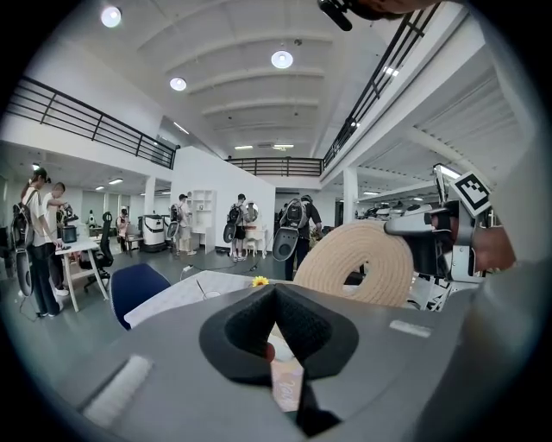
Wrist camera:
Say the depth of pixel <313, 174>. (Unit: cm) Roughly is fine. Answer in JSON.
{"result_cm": 524}

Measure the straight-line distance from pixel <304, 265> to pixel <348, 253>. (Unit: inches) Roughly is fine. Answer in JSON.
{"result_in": 3}

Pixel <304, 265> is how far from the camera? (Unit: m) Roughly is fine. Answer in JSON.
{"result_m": 0.23}

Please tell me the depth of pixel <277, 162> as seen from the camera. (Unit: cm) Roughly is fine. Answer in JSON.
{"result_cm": 534}

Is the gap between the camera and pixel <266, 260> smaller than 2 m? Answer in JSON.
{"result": false}

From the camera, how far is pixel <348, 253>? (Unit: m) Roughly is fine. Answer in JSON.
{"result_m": 0.20}

